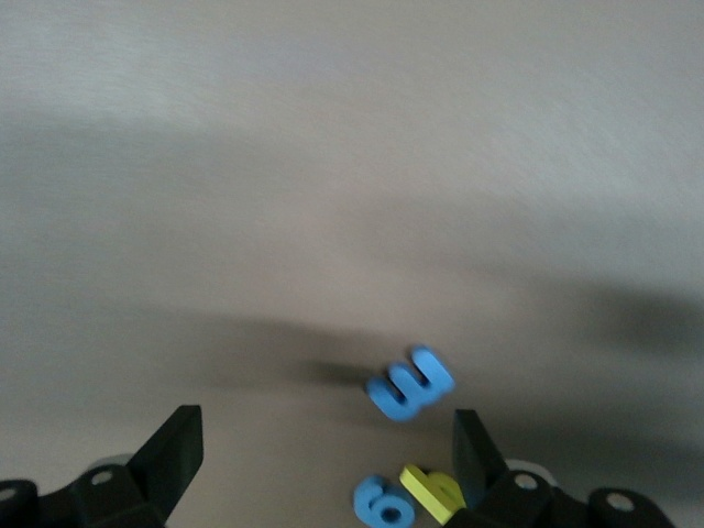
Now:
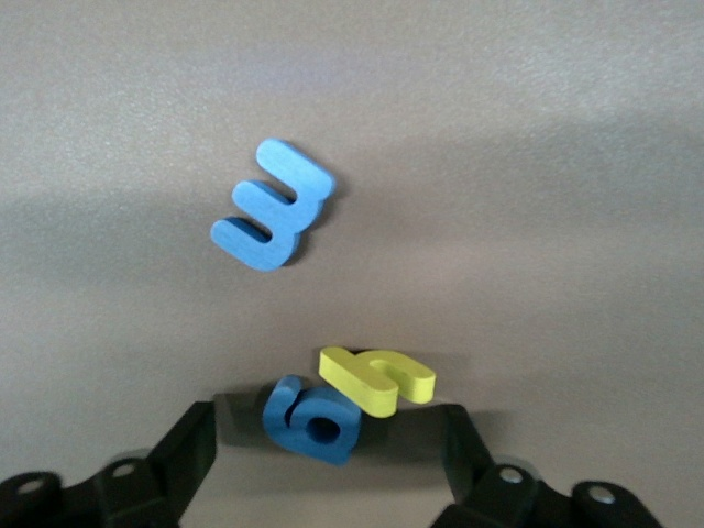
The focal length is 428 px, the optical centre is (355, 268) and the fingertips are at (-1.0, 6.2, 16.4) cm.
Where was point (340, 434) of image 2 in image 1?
[401, 518]
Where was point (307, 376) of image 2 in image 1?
[390, 478]
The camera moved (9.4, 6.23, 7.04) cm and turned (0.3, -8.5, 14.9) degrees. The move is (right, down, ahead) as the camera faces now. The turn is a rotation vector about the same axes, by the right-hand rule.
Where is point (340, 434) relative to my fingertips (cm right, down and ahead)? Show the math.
Same point in image 1: (401, 518)
Lens distortion: small
Without the rotation = (401, 518) rotated by (-0.3, 8.5, -14.9) degrees = (533, 501)
Parallax in x = 533 - 340 = 193 px
Pixels from centre = 533 - 355 = 178 px
Depth = (focal length · move right - pixels from centre · move ahead) / parallax = (428 · 9.4 - 178 · 7.04) / 193 = (4023.2 - 1253.12) / 193 = 2770.08 / 193 = 14.4 cm
Right of the camera = (x - centre x) · depth / focal length = (340 - 355) · 14.4 / 428 = -0.5 cm
Down from the camera = (y - centre y) · depth / focal length = (434 - 268) · 14.4 / 428 = 5.6 cm
From the fingertips = (right, down, depth) - fingertips = (-0.5, 5.6, 14.4) - (-1.0, 6.2, 16.4) = (0.5, -0.6, -2.0) cm
Would closing now pinch that exact spot? yes
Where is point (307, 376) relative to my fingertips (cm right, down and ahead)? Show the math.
Same point in image 1: (390, 478)
Lens distortion: small
Without the rotation = (390, 478) rotated by (-0.3, 8.5, -14.9) degrees = (510, 463)
Parallax in x = 510 - 307 = 203 px
Pixels from centre = 510 - 355 = 155 px
Depth = (focal length · move right - pixels from centre · move ahead) / parallax = (428 · 9.4 - 155 · 7.04) / 203 = (4023.2 - 1091.2) / 203 = 2932 / 203 = 14.4 cm
Right of the camera = (x - centre x) · depth / focal length = (307 - 355) · 14.4 / 428 = -1.6 cm
Down from the camera = (y - centre y) · depth / focal length = (376 - 268) · 14.4 / 428 = 3.6 cm
From the fingertips = (right, down, depth) - fingertips = (-1.6, 3.6, 14.4) - (-1.0, 6.2, 16.4) = (-0.6, -2.6, -2.0) cm
Would closing now pinch that exact spot? no
